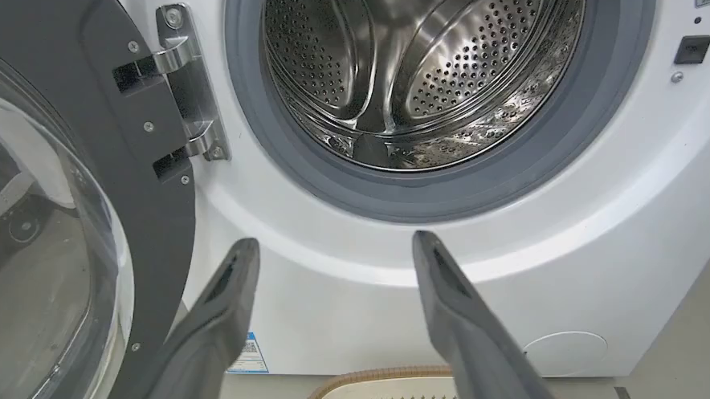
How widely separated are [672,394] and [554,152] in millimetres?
468

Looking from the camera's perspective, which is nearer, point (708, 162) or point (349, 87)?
point (708, 162)

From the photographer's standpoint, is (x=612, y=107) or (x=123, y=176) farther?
(x=612, y=107)

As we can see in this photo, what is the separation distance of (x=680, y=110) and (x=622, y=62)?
0.253ft

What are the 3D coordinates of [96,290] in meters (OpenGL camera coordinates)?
(-0.190, -0.067, -0.273)

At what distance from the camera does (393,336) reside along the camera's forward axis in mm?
521

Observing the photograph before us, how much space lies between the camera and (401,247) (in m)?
0.454

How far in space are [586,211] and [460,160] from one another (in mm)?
142

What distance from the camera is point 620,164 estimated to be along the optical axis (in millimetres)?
382

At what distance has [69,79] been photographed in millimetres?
240

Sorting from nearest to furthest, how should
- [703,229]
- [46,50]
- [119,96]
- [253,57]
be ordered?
[46,50] < [119,96] < [253,57] < [703,229]

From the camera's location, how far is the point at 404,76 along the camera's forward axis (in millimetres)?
724

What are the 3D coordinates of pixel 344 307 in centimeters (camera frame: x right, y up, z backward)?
(-1.6, -13.6, -48.9)

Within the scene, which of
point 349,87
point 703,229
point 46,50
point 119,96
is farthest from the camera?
point 349,87

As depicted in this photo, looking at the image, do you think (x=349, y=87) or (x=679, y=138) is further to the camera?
(x=349, y=87)

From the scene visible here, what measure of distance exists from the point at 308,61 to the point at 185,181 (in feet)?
1.432

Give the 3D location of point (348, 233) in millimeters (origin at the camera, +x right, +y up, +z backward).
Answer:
(-9, -39, -445)

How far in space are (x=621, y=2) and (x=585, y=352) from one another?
433mm

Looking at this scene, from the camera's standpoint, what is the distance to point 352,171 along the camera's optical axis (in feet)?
1.531

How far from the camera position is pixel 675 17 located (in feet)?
1.011

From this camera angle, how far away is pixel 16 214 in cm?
23.4

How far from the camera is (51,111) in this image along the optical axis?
9.26 inches

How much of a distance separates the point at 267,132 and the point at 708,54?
0.374 m
